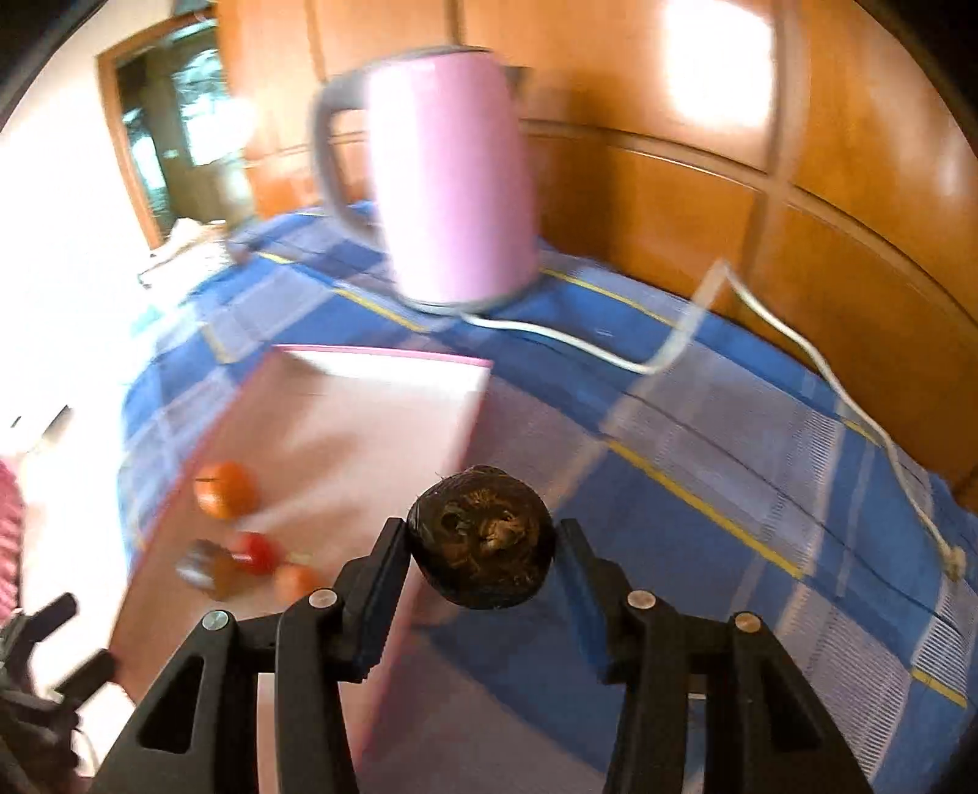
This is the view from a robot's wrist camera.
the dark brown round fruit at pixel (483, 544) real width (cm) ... 4.2
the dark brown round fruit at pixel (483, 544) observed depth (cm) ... 9.8
